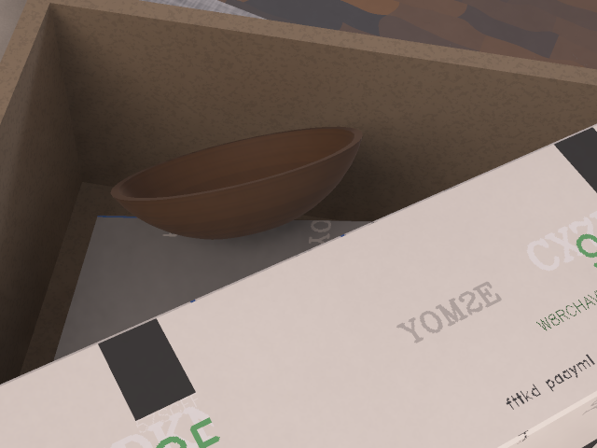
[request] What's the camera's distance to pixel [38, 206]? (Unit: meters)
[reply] Looks like 0.38 m.
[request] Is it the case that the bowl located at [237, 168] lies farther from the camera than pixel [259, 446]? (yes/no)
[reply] Yes
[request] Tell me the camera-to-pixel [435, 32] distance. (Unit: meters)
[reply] Approximately 1.59 m.
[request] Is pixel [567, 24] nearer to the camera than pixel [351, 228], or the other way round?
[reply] Pretty sure it's pixel [351, 228].
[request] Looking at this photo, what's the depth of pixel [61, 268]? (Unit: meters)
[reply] Its depth is about 0.42 m.
